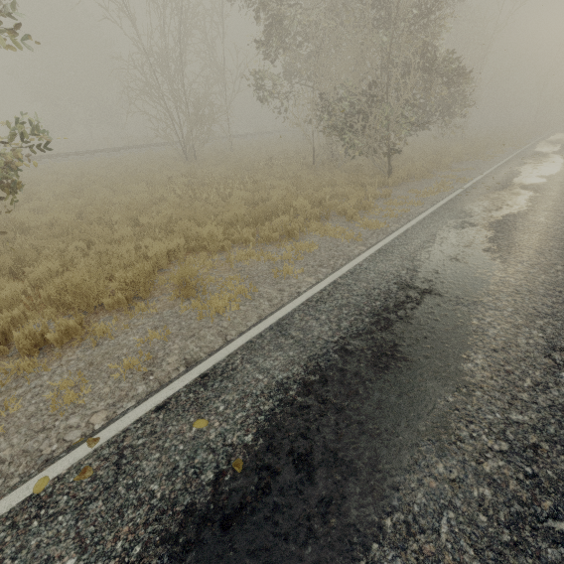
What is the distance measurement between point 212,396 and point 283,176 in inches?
519

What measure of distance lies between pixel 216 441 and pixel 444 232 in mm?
6993

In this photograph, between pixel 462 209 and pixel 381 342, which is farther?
pixel 462 209

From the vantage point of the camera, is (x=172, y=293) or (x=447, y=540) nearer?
(x=447, y=540)

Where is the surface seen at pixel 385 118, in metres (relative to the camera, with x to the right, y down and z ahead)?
(4.44, -7.01, 13.27)

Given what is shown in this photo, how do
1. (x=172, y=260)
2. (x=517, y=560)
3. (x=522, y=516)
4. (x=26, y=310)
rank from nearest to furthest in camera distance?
(x=517, y=560), (x=522, y=516), (x=26, y=310), (x=172, y=260)

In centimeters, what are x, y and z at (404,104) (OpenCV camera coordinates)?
(555, -803, 1399)

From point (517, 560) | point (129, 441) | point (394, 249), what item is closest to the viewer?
point (517, 560)

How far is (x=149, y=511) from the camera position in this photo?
2585 mm

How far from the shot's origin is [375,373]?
3.70 metres

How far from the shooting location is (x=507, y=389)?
3.38 meters

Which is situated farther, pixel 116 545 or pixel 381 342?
pixel 381 342

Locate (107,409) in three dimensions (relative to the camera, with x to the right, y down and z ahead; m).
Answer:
(-1.99, 1.45, 3.72)

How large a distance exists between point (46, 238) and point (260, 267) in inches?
263

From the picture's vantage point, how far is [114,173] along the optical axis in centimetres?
1813

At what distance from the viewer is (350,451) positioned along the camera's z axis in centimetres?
289

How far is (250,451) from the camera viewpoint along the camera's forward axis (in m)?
2.97

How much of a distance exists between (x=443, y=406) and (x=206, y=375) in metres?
2.64

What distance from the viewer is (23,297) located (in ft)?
19.2

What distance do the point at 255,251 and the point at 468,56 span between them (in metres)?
28.2

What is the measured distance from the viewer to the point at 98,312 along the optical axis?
18.4 ft
